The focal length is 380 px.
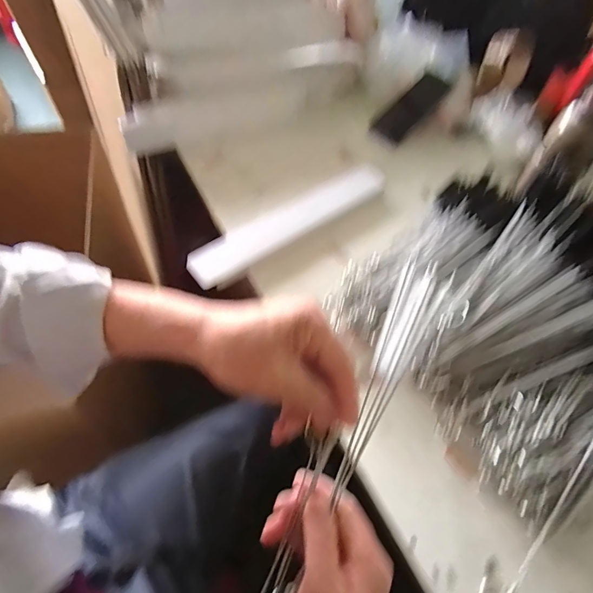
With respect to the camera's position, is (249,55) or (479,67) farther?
(479,67)

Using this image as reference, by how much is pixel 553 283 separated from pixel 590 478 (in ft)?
0.67

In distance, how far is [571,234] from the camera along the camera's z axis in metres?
0.45

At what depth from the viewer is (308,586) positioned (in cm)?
26.9

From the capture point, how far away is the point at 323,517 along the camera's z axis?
0.957 feet

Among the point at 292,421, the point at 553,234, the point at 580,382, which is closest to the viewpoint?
the point at 292,421

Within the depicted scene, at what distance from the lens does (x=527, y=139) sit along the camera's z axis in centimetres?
64.3

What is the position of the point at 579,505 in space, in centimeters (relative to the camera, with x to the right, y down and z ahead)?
(26.9, 19.9, 36.2)

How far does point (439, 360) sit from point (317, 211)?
0.892ft

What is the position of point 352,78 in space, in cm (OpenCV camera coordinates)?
(10.5, -41.0, 71.5)

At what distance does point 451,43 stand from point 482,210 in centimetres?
41.5

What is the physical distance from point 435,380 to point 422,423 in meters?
0.05

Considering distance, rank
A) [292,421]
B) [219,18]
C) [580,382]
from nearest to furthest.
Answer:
[292,421]
[580,382]
[219,18]

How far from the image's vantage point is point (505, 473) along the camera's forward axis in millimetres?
377

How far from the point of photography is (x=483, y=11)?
775mm

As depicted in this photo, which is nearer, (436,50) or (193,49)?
(193,49)

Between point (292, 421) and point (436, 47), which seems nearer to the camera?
point (292, 421)

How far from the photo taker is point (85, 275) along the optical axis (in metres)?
0.27

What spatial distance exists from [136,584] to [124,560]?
0.085ft

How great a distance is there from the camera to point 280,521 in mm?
319

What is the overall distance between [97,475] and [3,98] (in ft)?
6.13

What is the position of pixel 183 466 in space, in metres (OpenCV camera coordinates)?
(-0.149, 0.224, 0.500)

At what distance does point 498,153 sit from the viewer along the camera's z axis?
65.5 centimetres
